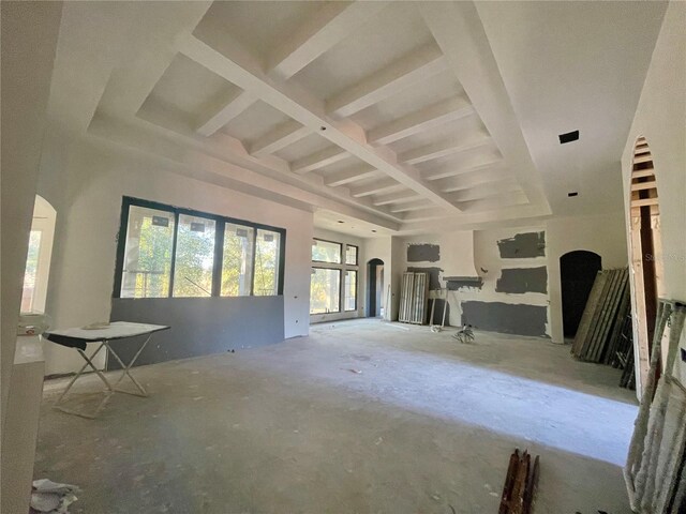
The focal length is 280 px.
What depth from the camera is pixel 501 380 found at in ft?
12.2

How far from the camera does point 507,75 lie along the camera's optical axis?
2297mm

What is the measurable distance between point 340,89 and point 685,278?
3.17 metres

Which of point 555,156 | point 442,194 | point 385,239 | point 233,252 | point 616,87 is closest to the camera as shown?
point 616,87

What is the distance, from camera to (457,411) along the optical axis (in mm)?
2764

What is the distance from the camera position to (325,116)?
3330mm

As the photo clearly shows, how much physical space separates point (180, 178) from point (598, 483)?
5.81 metres

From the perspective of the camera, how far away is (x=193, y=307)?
462 centimetres

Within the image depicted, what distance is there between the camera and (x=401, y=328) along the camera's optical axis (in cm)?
804

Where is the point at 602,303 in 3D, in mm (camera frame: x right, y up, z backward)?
(4721, -847, -5098)

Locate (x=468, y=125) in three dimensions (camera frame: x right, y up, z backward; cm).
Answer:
(166, 173, -371)

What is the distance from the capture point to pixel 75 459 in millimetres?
1892

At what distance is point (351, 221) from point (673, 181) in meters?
6.37

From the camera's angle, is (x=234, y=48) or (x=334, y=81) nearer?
(x=234, y=48)

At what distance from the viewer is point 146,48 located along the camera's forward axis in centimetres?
233

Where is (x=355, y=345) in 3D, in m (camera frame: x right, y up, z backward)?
(0.25, -1.77, -5.62)

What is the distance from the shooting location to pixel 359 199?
22.4 feet

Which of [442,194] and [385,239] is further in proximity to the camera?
[385,239]

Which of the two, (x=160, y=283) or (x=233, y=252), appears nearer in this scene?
(x=160, y=283)

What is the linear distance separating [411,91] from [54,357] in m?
5.26

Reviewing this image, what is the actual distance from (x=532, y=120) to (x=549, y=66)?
0.80 m

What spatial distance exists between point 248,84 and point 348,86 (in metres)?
1.05

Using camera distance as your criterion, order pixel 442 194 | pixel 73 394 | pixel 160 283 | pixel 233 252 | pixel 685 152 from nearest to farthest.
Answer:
pixel 685 152, pixel 73 394, pixel 160 283, pixel 233 252, pixel 442 194
